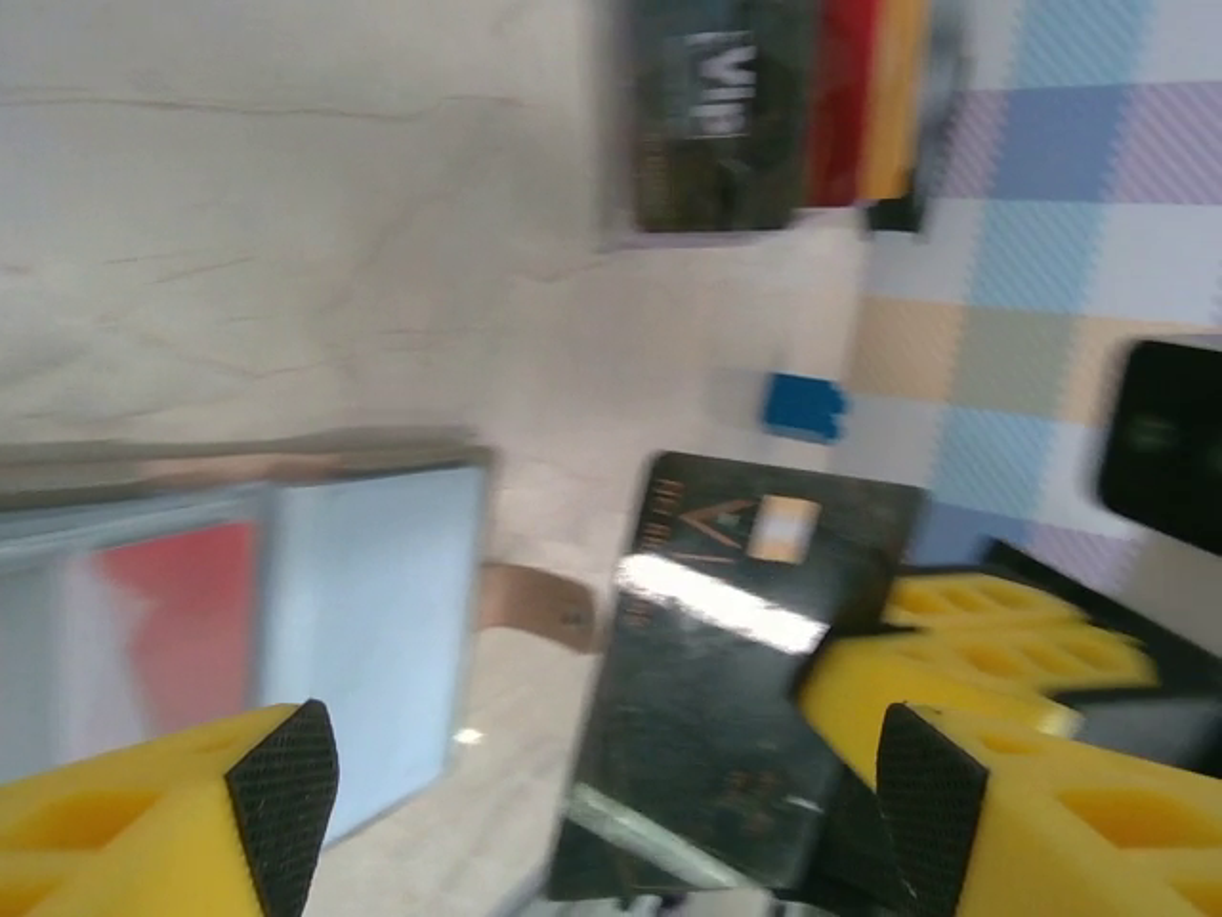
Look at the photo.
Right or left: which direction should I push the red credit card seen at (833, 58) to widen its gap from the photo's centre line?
Right.
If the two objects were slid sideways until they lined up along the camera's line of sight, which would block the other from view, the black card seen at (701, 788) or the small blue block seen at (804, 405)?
The black card.
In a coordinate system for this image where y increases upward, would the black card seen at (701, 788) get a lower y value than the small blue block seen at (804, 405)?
Yes.
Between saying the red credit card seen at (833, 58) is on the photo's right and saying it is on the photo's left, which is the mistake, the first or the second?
The second.
